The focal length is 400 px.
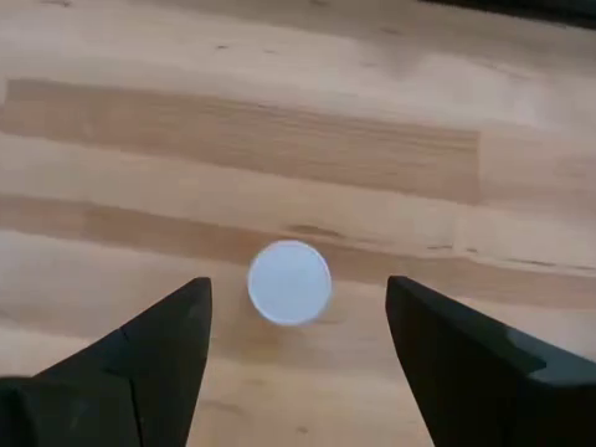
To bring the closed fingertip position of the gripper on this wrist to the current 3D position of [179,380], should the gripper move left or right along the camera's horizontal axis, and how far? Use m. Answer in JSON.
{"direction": "left", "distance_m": 0.025}

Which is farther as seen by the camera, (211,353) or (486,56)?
(486,56)

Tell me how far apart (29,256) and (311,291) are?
138mm

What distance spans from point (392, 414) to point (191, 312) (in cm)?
14.0

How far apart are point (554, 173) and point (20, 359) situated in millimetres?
266

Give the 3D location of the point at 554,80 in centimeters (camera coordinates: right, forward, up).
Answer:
(12.6, 20.6, 7.1)

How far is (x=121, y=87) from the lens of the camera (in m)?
0.18

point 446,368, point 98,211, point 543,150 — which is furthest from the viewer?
point 543,150

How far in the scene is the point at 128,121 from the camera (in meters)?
0.18

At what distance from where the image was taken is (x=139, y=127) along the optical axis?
7.27 inches

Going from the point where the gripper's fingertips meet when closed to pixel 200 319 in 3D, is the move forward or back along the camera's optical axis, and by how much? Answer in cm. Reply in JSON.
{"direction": "back", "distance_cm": 2.1}

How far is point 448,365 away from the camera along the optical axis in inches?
3.07

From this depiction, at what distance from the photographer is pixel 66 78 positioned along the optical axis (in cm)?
18.3

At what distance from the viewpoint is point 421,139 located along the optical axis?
0.648 ft

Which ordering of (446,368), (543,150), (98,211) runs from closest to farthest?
(446,368), (98,211), (543,150)

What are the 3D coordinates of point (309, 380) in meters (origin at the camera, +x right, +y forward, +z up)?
(0.005, 0.183, -0.072)

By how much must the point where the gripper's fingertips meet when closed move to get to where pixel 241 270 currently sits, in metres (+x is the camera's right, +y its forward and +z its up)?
(-0.028, 0.075, -0.003)

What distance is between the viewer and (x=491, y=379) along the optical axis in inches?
2.62

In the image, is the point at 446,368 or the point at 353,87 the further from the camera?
the point at 353,87

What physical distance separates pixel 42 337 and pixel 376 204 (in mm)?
166

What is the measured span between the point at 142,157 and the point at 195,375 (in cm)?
12.7

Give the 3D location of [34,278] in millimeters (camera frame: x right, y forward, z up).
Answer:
(-122, 175, -26)

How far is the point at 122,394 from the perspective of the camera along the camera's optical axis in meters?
0.05

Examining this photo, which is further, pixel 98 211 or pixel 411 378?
pixel 98 211

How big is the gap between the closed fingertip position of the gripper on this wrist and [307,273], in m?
0.02

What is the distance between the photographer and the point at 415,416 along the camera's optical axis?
18.7 centimetres

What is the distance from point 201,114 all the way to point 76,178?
6.6 centimetres
